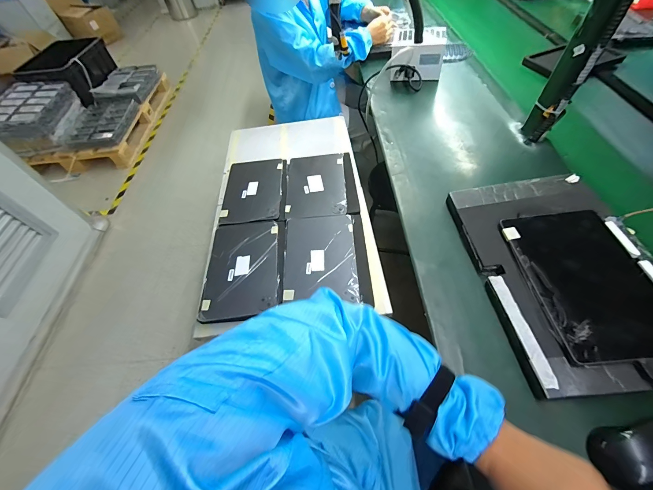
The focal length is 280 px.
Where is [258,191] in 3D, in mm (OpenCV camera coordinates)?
(-197, -155, 815)

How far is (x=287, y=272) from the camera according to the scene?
0.642 m

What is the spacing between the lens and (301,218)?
744 mm

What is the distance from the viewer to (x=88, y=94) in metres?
1.975

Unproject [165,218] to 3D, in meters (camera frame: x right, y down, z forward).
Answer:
(-0.912, -0.151, 1.588)

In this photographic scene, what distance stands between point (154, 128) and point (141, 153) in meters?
0.306

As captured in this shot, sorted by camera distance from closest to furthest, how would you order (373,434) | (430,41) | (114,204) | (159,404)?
(159,404) → (373,434) → (430,41) → (114,204)

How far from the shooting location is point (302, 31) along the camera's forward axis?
3.125 ft

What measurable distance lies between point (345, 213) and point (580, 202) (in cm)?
47.7

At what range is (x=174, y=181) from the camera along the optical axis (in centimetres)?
178.2

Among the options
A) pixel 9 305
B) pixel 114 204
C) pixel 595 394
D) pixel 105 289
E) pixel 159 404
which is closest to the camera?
pixel 159 404

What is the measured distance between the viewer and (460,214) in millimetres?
556

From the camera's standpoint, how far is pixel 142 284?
4.515 feet

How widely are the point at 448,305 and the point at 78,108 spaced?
8.673ft

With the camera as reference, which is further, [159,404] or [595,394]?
[595,394]

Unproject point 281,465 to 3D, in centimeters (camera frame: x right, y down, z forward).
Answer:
(-3.2, 15.8, 20.1)

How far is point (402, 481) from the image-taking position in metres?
0.479

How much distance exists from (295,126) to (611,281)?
97.2 centimetres

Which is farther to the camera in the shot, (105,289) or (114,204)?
(114,204)

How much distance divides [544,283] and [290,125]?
3.061 ft

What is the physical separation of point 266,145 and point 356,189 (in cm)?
40.3

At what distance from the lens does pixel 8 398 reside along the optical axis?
107.4cm

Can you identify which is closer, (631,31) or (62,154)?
(631,31)
